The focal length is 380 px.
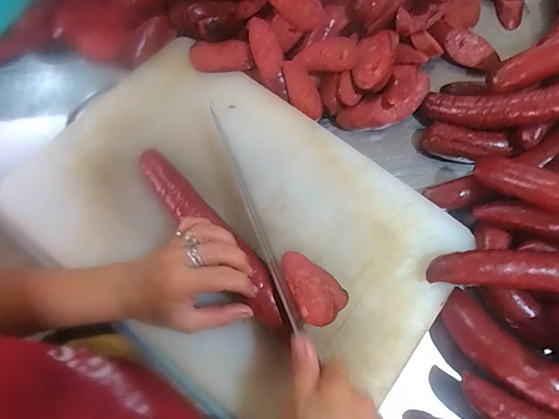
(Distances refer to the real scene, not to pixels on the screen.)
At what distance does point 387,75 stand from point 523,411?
366mm

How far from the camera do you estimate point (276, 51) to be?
0.457 m

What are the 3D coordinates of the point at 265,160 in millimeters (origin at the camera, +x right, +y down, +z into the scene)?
(-16, -55, 426)

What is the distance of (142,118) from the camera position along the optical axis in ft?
1.440

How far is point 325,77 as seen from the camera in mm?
461

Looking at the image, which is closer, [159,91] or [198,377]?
[198,377]

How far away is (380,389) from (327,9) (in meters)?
0.422

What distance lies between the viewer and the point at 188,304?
320mm

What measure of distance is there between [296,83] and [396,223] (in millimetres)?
203

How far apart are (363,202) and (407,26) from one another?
0.235 metres

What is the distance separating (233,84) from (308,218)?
19.0cm

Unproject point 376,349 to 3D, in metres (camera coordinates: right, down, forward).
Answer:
(0.095, 0.137, 0.360)

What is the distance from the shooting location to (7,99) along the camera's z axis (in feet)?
1.521

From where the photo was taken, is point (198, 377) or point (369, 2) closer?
point (198, 377)

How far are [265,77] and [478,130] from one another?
259mm

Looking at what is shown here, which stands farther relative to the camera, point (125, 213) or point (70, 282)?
point (125, 213)

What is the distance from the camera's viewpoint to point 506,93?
0.413 meters

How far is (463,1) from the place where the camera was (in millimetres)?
525

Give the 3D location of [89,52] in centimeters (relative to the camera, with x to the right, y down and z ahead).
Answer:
(-23.8, -19.7, 48.5)

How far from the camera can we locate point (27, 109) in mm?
461

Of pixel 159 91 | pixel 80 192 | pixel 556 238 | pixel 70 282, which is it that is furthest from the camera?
pixel 159 91

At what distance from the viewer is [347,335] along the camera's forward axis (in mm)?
364

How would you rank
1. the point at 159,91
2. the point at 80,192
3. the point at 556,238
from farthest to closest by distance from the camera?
the point at 159,91 > the point at 80,192 > the point at 556,238
